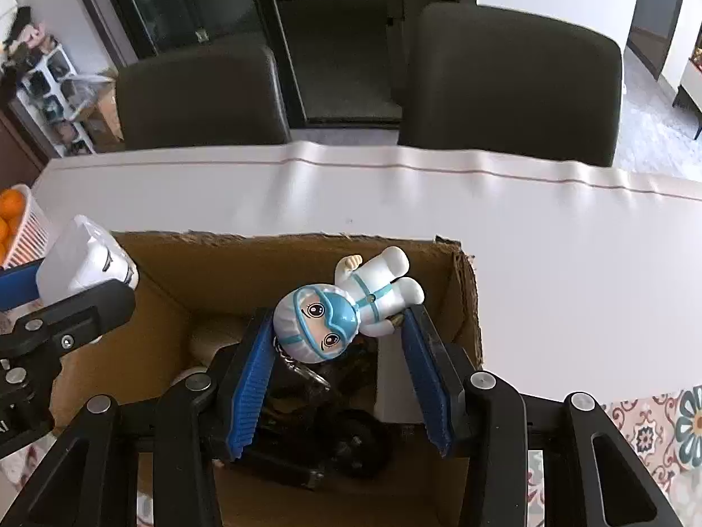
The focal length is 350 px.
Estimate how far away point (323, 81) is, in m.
1.824
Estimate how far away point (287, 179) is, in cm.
42.0
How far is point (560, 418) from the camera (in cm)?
6.3
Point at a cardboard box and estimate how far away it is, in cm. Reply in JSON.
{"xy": [403, 514], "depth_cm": 15.7}
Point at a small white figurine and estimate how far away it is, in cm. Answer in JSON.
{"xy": [315, 320], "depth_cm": 10.3}
